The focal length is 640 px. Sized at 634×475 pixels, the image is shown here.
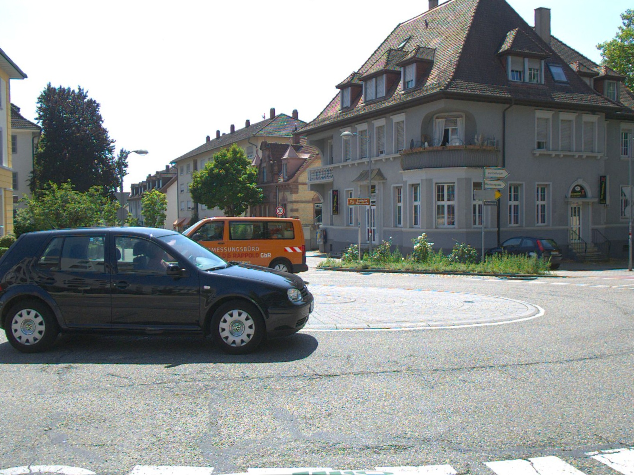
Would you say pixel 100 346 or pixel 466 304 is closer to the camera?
pixel 100 346

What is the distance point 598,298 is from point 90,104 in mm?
49618

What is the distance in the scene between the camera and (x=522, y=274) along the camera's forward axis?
23.7 meters

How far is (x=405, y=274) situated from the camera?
24.2 meters

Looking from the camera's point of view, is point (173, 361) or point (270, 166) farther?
point (270, 166)

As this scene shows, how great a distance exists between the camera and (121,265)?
850cm

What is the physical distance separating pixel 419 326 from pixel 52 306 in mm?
5076

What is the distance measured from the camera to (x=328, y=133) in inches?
1715

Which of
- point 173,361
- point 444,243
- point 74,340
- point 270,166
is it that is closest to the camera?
point 173,361

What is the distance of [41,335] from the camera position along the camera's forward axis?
7745 millimetres

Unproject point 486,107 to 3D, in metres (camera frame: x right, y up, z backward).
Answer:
(8.88, 6.51, -33.58)

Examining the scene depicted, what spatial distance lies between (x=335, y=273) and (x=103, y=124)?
3822 cm

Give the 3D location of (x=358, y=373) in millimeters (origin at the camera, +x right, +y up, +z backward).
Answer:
(433, -1349, -6684)

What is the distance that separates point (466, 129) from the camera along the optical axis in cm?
3367

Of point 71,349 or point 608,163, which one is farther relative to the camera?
point 608,163

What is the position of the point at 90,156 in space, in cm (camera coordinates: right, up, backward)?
(-1886, 642, -5293)

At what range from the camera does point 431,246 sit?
26.3 meters

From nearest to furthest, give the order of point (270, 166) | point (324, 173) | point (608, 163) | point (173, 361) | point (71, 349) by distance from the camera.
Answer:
1. point (173, 361)
2. point (71, 349)
3. point (608, 163)
4. point (324, 173)
5. point (270, 166)

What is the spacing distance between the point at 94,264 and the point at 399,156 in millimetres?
29658

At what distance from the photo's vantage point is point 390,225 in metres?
37.0

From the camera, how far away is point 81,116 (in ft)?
177

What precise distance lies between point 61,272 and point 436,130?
2815 cm

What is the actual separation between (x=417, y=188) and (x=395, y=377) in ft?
91.6
